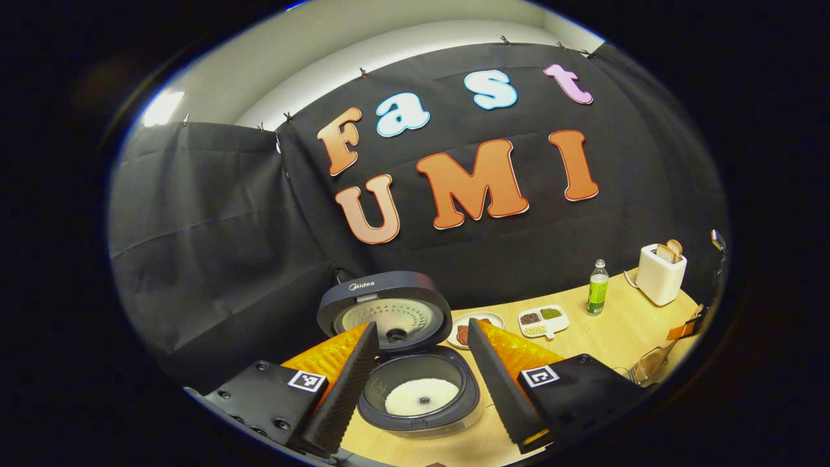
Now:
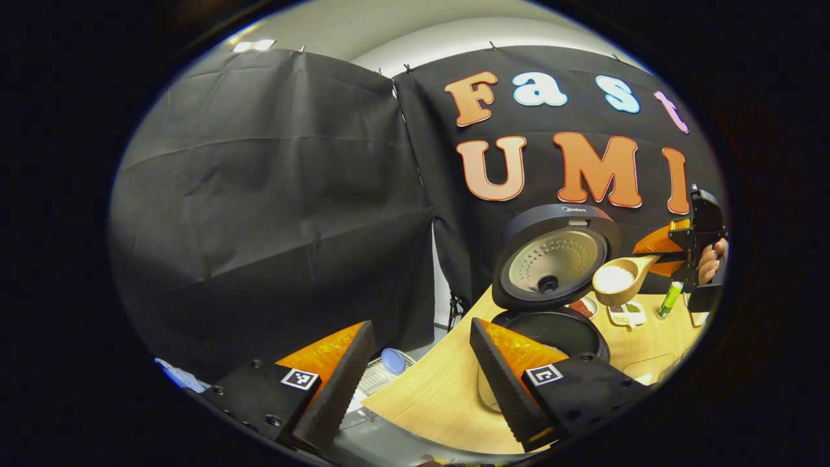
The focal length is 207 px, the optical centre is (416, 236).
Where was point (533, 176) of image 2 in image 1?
[409, 209]
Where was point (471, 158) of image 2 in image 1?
[349, 206]
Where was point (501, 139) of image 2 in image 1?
[369, 181]
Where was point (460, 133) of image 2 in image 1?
[335, 183]
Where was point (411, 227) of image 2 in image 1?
[314, 284]
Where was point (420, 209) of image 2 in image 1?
[318, 265]
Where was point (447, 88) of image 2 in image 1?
[319, 135]
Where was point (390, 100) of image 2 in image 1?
[274, 158]
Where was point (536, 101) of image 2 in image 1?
[398, 129]
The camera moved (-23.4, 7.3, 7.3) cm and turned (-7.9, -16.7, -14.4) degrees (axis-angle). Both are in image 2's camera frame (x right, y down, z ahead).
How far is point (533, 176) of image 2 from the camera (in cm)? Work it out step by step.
Same point in image 1: (409, 209)
Lens distortion: too large to triangulate
Estimated depth ~ 69.9 cm
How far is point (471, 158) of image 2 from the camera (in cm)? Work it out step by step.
Same point in image 1: (349, 206)
Lens distortion: too large to triangulate
Estimated depth ~ 86.2 cm
